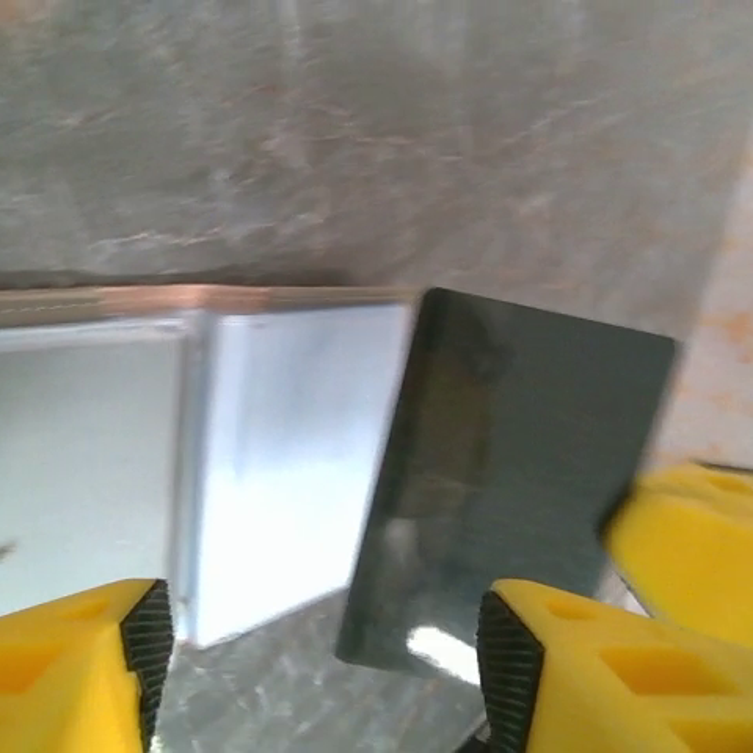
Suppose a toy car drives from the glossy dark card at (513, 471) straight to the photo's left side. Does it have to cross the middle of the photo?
yes
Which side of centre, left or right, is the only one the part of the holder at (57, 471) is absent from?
right
